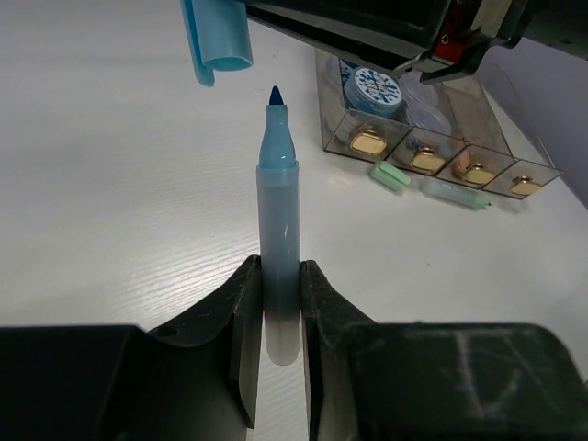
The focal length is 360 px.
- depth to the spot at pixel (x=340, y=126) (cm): 38.5
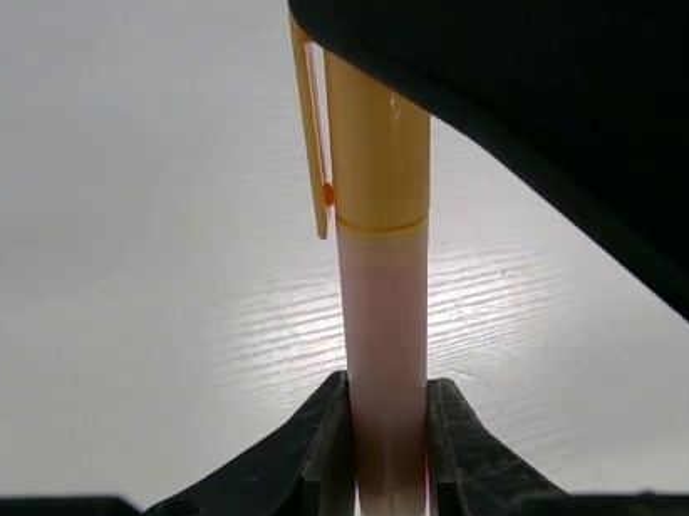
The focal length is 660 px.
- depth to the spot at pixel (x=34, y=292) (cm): 27.6
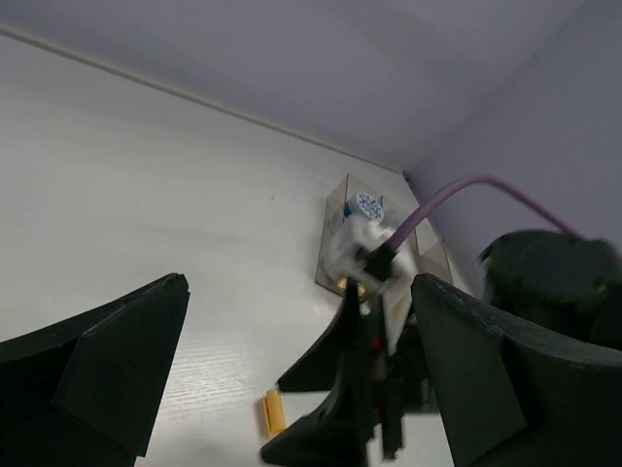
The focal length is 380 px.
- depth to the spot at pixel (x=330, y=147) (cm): 83.5
